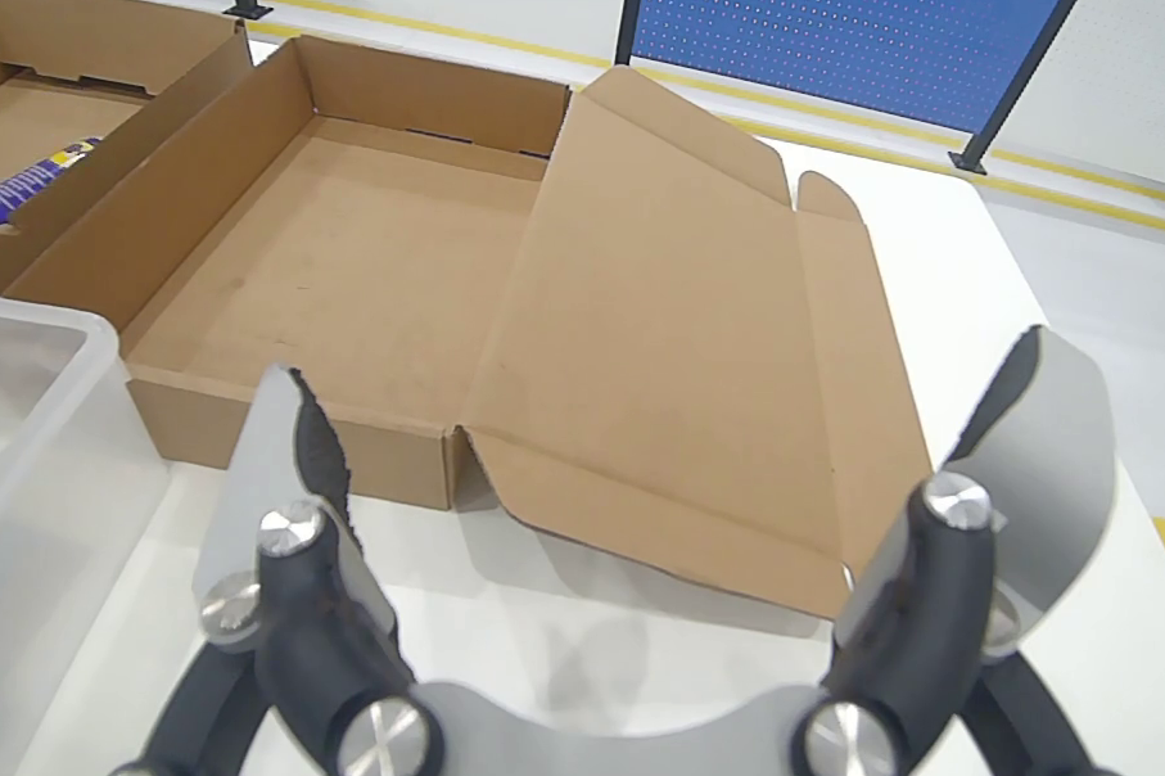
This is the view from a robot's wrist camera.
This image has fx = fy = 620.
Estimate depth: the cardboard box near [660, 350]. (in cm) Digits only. 33.6
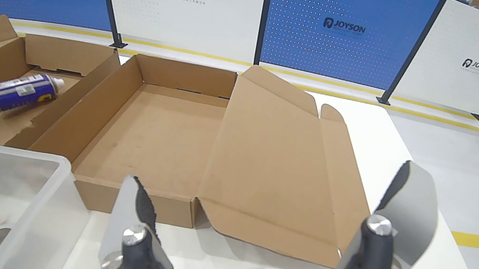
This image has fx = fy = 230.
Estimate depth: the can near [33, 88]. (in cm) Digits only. 34.7
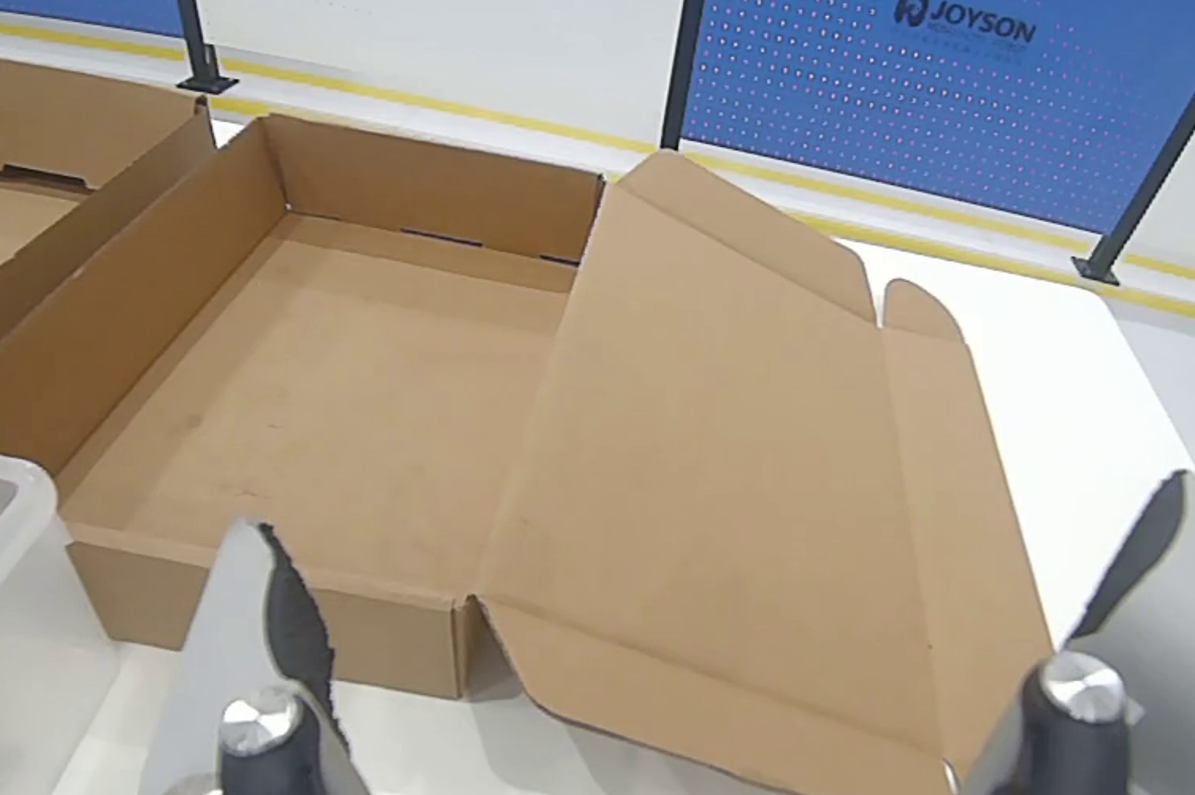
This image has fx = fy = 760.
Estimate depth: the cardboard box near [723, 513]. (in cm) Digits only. 33.4
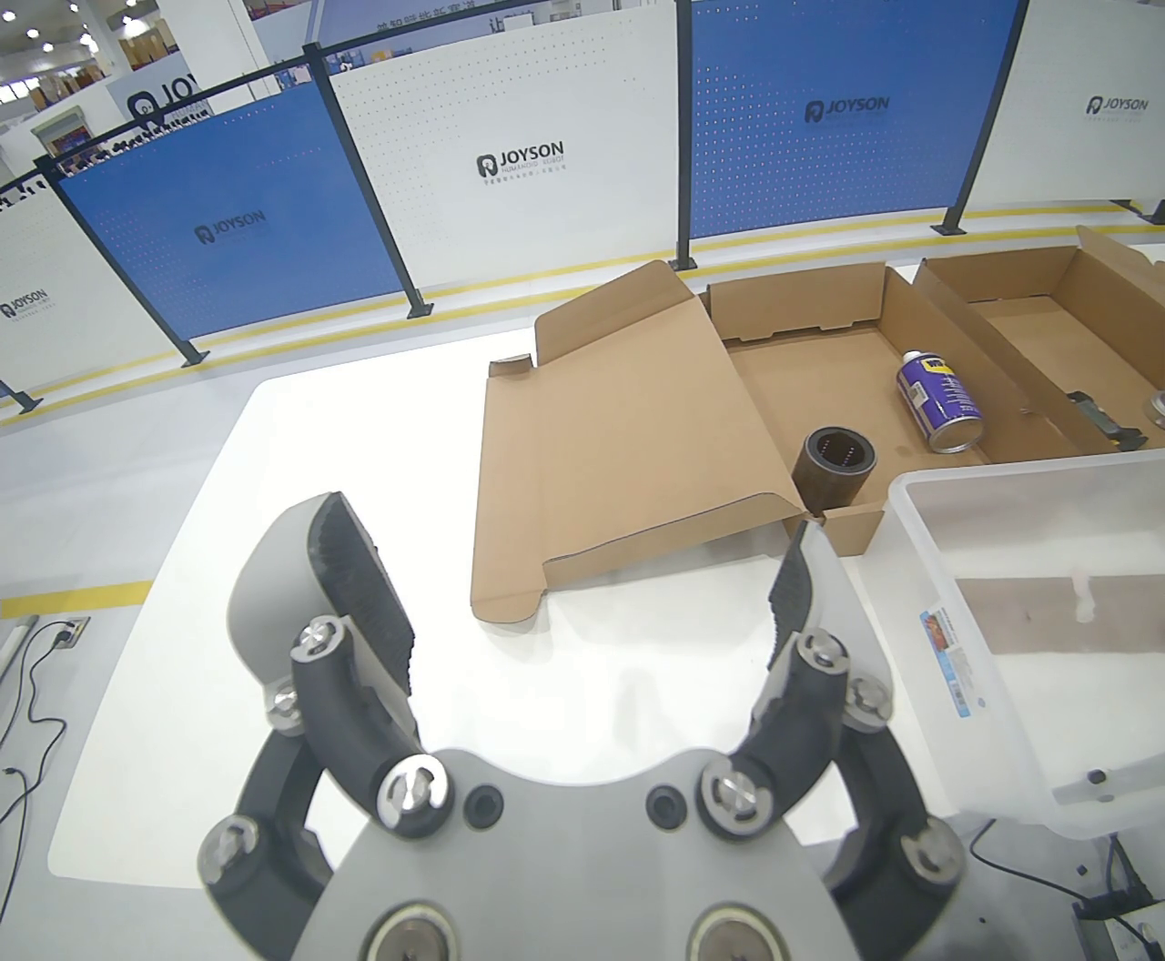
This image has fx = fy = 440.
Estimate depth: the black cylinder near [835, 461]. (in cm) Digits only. 33.9
